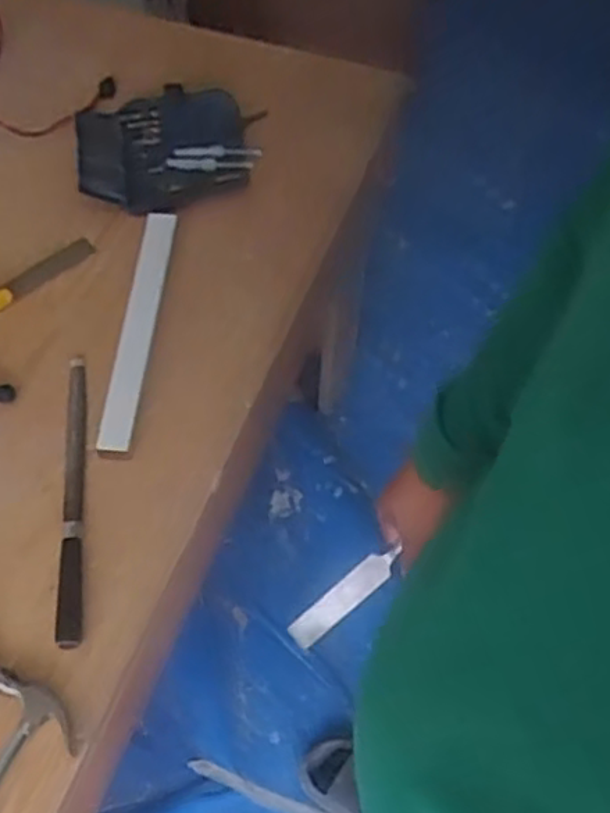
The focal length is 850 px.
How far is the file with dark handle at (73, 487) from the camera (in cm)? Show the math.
Edges: (75, 361), (69, 649)
Real size ≈ 29.3 cm
Apparent size = √((75 - 69)² + (649 - 361)²) = 288 px
Distance from the camera = focal length × real size / apparent size = 850 × 29.3 / 288 = 86.5 cm
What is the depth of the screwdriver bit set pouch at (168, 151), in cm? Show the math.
Edges: (75, 151), (258, 151)
Real size ≈ 22.3 cm
Apparent size = 258 - 75 = 183 px
Distance from the camera = focal length × real size / apparent size = 850 × 22.3 / 183 = 103.6 cm
